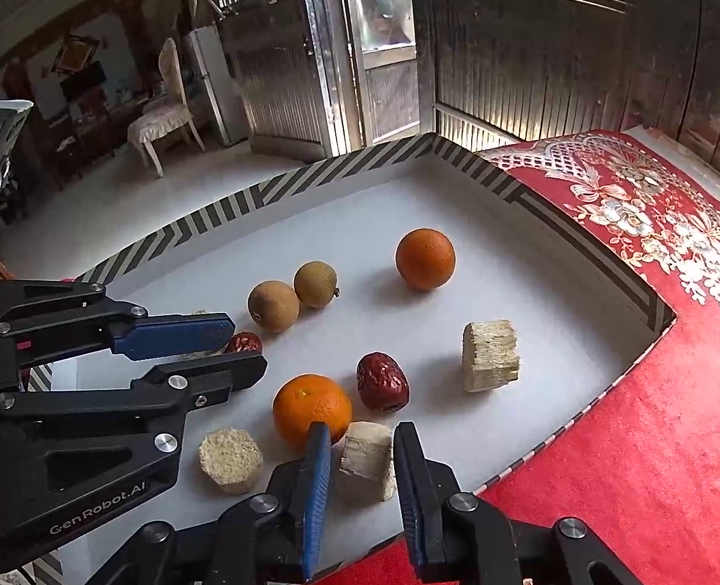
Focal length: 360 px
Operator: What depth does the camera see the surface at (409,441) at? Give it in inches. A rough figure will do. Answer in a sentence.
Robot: The surface at (409,441) is at a depth of 4 in.
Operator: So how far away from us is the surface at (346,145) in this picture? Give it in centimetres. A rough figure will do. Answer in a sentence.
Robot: The camera sees the surface at (346,145) at a depth of 195 cm.
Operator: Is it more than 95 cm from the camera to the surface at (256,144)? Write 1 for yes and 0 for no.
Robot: 1
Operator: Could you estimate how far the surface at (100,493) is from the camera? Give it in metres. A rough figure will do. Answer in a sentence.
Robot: Along the camera's viewing axis, the surface at (100,493) is 0.06 m out.
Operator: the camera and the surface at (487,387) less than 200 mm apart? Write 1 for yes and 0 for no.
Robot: 1
